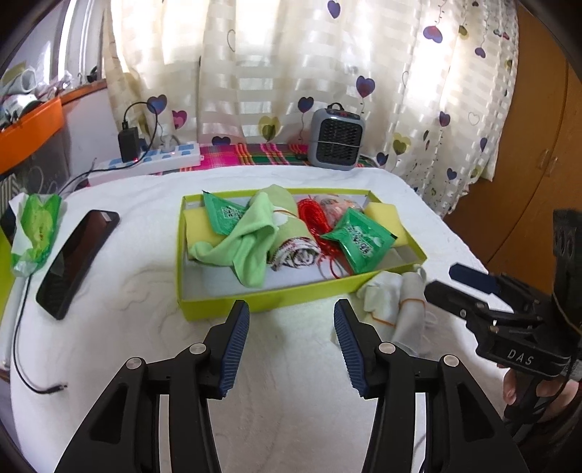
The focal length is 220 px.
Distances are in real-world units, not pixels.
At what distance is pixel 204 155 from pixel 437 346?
1.757 feet

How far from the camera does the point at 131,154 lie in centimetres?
33.6

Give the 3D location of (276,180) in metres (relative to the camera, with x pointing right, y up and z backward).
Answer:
(-0.022, 0.113, -0.367)

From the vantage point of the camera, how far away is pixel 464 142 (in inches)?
23.54

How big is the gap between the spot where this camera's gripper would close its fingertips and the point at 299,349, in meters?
0.074

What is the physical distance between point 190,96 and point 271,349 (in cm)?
49.8

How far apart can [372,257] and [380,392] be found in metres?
0.195

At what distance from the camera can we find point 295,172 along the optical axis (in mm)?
420

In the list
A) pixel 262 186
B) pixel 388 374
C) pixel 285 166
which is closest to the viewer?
pixel 388 374

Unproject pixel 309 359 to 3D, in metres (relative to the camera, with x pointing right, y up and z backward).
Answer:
(0.016, -0.096, -0.176)

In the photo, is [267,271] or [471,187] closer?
[267,271]

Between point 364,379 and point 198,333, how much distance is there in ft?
0.505

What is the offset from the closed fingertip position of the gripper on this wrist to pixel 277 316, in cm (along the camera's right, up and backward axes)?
(-1.1, -2.9, -7.0)

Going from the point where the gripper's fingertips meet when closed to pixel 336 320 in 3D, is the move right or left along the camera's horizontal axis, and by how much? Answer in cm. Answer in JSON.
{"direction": "right", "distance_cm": 2.5}

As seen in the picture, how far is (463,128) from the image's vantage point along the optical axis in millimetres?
567

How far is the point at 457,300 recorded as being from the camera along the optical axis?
11.8 cm

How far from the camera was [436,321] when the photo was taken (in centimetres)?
21.6

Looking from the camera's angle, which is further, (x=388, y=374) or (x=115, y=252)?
(x=115, y=252)

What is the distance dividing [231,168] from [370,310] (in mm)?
338

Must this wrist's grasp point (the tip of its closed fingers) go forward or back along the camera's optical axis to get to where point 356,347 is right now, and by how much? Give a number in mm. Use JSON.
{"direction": "back", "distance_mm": 50}

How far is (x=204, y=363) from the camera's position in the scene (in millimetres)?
71

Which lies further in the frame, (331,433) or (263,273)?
(263,273)

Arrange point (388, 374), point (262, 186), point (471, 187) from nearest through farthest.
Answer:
point (388, 374)
point (262, 186)
point (471, 187)

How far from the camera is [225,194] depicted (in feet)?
0.863

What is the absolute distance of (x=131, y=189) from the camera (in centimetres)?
29.9

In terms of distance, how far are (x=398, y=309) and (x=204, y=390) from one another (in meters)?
0.180

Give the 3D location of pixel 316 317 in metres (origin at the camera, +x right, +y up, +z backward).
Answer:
(0.025, -0.066, -0.206)
